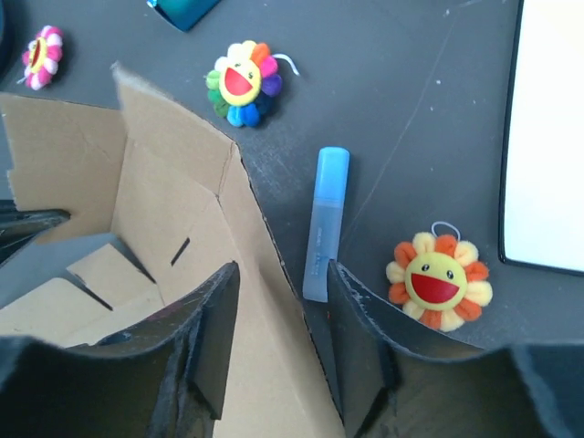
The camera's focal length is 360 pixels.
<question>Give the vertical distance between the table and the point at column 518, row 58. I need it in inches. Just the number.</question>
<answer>0.6</answer>
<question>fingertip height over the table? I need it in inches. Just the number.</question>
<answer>5.5</answer>
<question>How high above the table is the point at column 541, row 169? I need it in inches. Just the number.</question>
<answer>0.6</answer>
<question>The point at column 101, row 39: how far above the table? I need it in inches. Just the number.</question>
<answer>0.0</answer>
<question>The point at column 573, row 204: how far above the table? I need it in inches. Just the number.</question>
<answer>0.6</answer>
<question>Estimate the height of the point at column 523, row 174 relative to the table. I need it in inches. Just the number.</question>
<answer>0.7</answer>
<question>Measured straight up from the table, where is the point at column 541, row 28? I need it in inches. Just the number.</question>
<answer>0.6</answer>
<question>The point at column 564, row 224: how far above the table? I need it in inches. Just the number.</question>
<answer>0.7</answer>
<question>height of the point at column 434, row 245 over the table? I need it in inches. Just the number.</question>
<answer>0.7</answer>
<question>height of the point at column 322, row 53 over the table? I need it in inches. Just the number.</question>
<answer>0.0</answer>
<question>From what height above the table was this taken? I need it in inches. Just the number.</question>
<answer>11.0</answer>
